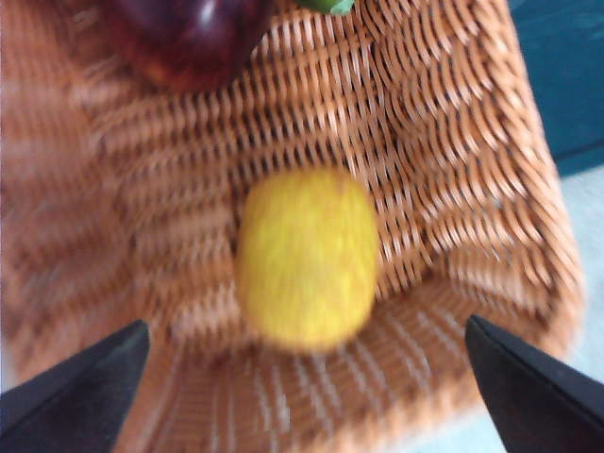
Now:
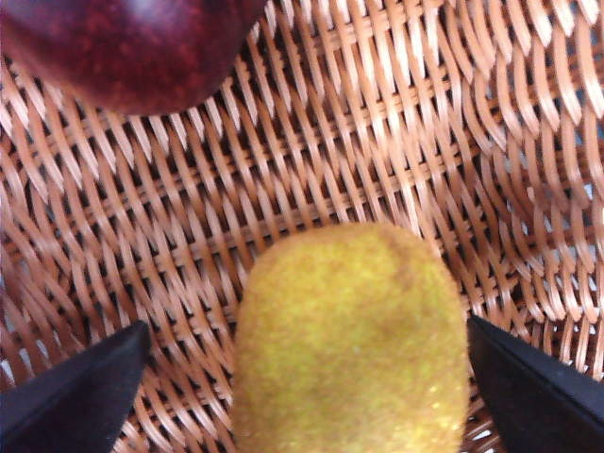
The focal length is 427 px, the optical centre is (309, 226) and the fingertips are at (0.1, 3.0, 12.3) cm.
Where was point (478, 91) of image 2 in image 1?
[393, 95]
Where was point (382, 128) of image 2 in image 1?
[334, 117]
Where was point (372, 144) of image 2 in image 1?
[327, 127]
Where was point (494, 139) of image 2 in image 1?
[404, 127]
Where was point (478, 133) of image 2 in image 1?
[394, 123]
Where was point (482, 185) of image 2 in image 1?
[399, 159]
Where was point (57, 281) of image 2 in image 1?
[113, 210]
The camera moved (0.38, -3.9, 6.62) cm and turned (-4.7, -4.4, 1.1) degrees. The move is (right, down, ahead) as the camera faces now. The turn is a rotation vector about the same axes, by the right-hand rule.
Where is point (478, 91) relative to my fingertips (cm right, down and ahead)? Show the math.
In image 1: (393, 95)
Lens distortion: small
Corrected for the turn = (393, 95) rotated by (4.7, 4.4, -1.1) degrees = (428, 51)
Shift in x = 428 − 478 = -50 px
Pixels from centre = 428 − 309 = 119 px
Depth = (focal length × move right − pixels from centre × move ahead) / shift = (427 × 0.38 − 119 × 6.62) / (-50) = (162.26 − 787.78) / (-50) = -625.52 / (-50) = 12.5 cm
Right of the camera = (x − centre x) × depth / focal length = (478 − 309) × 12.5 / 427 = 4.9 cm
Down from the camera = (y − centre y) × depth / focal length = (91 − 226) × 12.5 / 427 = -4.0 cm
Offset = (right, down, depth) − fingertips = (4.9, -4.0, 12.5) − (0.1, 3.0, 12.3) = (4.8, -7.0, 0.2) cm
Would closing now pinch that exact spot? no
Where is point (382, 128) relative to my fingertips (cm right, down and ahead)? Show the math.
In image 1: (334, 117)
Lens distortion: small
Corrected for the turn = (334, 117) rotated by (4.7, 4.4, -1.1) degrees = (366, 77)
Shift in y = 77 − 128 = -51 px
Pixels from centre = 77 − 226 = -149 px
Depth = (focal length × move down − pixels from centre × move ahead) / shift = (427 × (-3.9) − (-149) × 6.62) / (-51) = (-1665.3 − (-986.38)) / (-51) = -678.92 / (-51) = 13.3 cm
Right of the camera = (x − centre x) × depth / focal length = (382 − 309) × 13.3 / 427 = 2.3 cm
Down from the camera = (y − centre y) × depth / focal length = (128 − 226) × 13.3 / 427 = -3.1 cm
Offset = (right, down, depth) − fingertips = (2.3, -3.1, 13.3) − (0.1, 3.0, 12.3) = (2.2, -6.1, 1.0) cm
Would closing now pinch that exact spot? no
